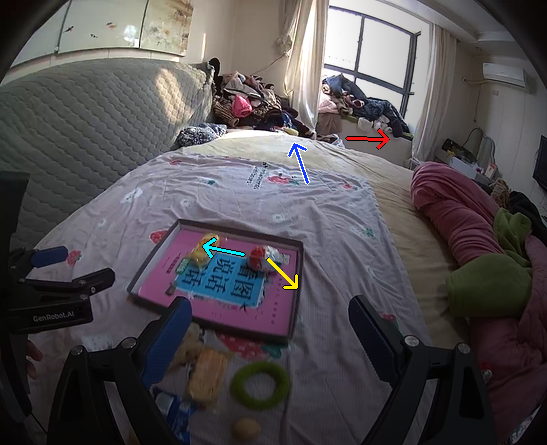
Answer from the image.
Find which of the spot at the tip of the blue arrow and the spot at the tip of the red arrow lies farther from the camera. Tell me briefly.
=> The spot at the tip of the red arrow.
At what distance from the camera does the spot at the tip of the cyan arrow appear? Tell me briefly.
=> Maybe 42.2 centimeters.
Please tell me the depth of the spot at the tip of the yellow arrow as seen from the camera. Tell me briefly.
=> Depth: 38.9 centimeters.
